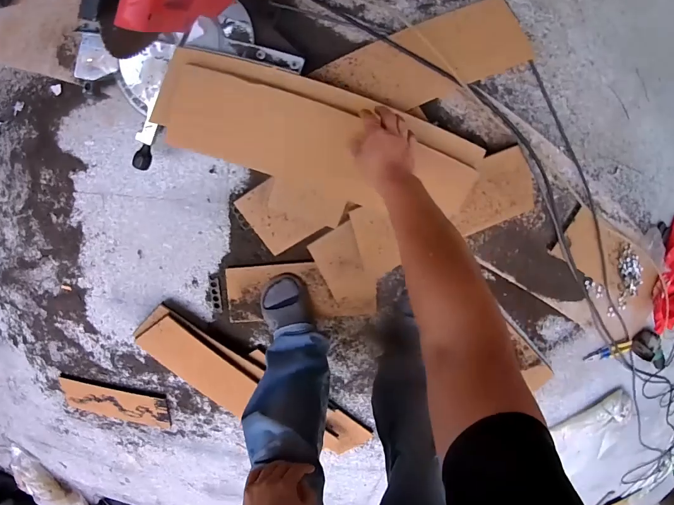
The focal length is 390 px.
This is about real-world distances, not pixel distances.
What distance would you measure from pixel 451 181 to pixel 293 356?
495 mm

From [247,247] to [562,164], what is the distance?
78.2cm

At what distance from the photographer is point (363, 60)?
69.1 centimetres

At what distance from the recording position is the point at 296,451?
0.586m

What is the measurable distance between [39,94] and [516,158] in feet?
3.622

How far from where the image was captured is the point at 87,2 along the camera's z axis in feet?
0.909

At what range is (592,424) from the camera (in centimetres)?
121.9

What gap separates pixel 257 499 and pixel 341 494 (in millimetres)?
1094

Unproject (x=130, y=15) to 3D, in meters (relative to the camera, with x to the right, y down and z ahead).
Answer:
(-0.166, -0.207, 0.253)

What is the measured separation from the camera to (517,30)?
68.0cm

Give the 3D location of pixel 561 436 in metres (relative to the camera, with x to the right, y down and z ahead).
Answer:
(0.924, 0.702, 1.250)

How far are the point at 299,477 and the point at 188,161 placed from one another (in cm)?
65.3

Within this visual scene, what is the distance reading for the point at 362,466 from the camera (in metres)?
1.289

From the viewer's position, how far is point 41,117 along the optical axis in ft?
2.319

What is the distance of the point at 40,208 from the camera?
2.656 feet

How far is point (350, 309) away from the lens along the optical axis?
95.3 cm

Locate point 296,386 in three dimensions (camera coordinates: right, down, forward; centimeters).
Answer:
(-8.0, 27.5, 76.9)
